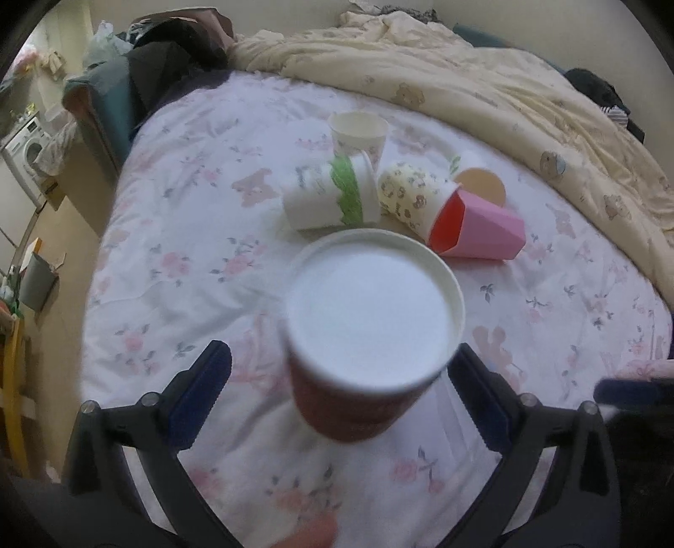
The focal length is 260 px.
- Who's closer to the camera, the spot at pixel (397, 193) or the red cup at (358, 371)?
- the red cup at (358, 371)
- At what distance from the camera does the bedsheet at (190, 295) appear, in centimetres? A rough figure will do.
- 21 cm
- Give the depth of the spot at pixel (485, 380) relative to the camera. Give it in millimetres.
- 78 mm
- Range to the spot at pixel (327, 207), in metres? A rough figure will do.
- 0.21 m
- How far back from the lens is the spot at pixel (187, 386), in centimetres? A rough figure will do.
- 7 cm
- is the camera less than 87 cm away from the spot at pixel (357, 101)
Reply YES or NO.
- YES
